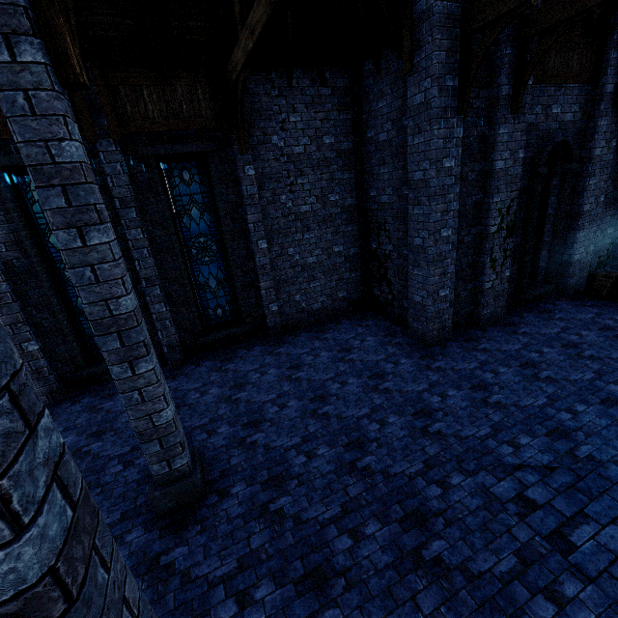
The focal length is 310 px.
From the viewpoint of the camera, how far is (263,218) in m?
8.71

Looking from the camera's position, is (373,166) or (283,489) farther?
(373,166)

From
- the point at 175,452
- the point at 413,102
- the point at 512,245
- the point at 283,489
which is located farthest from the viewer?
the point at 512,245

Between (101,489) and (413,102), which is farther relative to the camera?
(413,102)

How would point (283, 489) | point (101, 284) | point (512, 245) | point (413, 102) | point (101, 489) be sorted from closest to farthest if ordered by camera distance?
point (101, 284), point (283, 489), point (101, 489), point (413, 102), point (512, 245)

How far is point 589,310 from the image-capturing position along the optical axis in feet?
29.5

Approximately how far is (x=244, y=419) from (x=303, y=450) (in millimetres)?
1568

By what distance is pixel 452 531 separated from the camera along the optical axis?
3949 mm

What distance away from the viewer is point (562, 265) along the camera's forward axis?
9938 mm

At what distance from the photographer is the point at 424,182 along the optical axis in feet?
22.6

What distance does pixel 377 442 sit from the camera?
542 cm

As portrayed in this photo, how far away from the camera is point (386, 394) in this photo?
660 cm

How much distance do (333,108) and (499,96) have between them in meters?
4.05

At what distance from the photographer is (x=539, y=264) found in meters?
9.70

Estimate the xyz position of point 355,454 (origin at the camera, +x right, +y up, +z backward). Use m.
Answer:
(0.80, -2.47, -5.25)

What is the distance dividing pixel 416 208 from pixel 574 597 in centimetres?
676

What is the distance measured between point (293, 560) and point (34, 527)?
379cm

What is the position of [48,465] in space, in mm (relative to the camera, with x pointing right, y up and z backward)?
(-990, -597, -1176)

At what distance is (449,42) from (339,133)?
11.4 ft

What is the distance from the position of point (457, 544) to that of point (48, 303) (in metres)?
9.40

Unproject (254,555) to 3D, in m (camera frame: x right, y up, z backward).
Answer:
(-0.70, -3.17, -3.97)

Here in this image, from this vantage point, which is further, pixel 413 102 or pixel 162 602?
pixel 413 102

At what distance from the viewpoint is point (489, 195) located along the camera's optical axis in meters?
7.59
